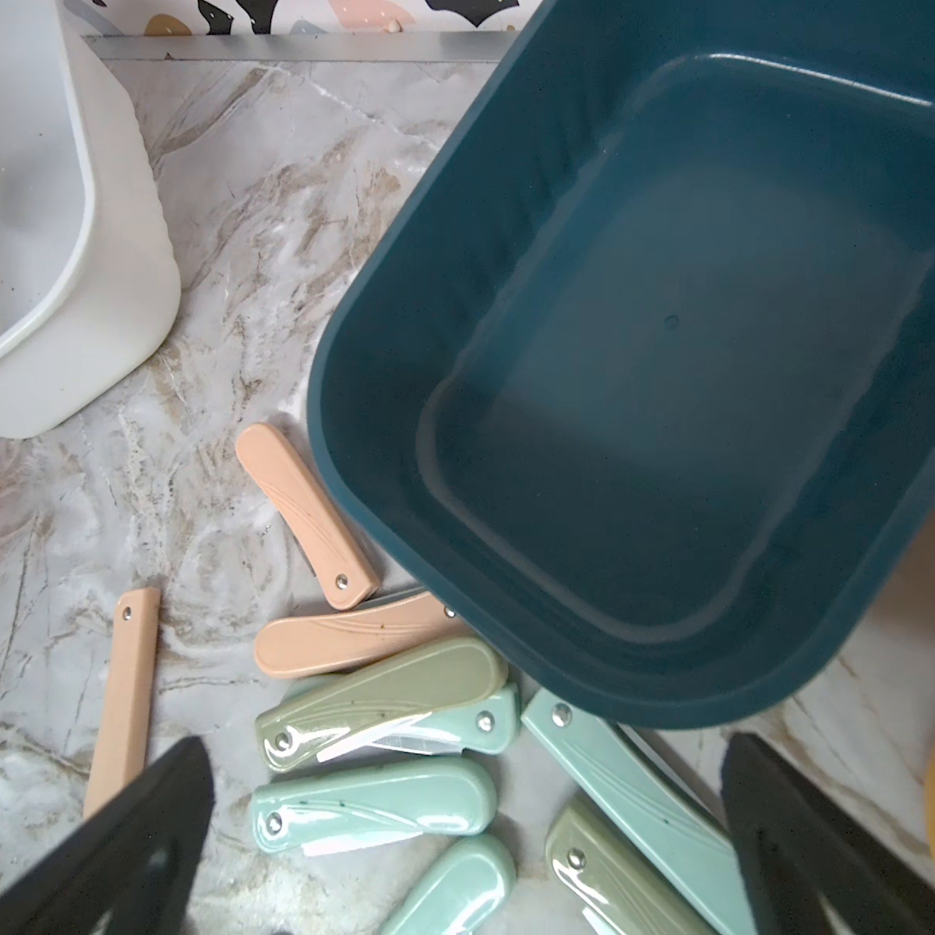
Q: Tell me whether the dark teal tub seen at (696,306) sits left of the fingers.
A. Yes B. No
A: B
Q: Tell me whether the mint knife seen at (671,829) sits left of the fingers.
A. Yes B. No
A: B
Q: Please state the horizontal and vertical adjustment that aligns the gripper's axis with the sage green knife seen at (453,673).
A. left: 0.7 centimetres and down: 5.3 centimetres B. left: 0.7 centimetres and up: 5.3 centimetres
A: A
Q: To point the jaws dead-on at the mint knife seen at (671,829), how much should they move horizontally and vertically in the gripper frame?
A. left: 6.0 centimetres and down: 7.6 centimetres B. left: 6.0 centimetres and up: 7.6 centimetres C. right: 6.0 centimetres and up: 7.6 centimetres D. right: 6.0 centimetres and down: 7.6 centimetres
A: D
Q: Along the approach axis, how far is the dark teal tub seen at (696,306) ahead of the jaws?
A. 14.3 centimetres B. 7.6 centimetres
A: A
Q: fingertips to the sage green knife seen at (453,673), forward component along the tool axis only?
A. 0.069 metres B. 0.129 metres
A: A
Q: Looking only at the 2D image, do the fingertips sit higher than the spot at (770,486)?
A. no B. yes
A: A
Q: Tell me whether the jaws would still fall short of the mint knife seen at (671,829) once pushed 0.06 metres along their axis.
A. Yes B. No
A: B
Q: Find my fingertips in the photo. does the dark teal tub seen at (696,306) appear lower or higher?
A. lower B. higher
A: B
